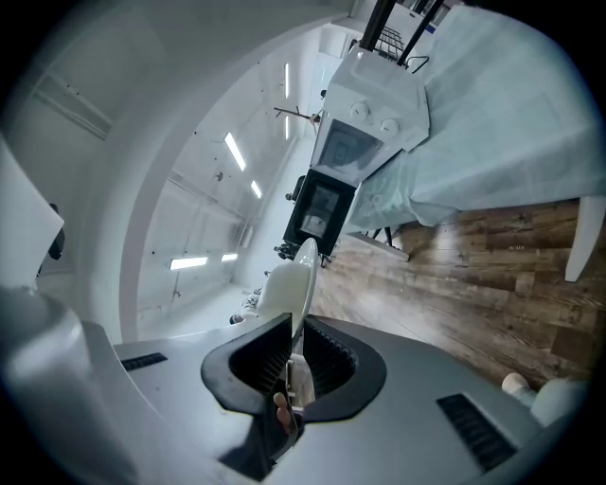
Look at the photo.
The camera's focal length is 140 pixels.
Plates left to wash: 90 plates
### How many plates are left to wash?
There are 90 plates left to wash.

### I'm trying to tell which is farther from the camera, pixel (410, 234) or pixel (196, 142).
pixel (196, 142)

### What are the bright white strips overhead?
They are ceiling lights.

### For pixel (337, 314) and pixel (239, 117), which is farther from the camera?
pixel (239, 117)

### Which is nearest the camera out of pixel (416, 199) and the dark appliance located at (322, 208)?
pixel (416, 199)

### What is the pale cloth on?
The pale cloth is on a table.

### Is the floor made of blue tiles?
No, the floor has brown wood-look planks.

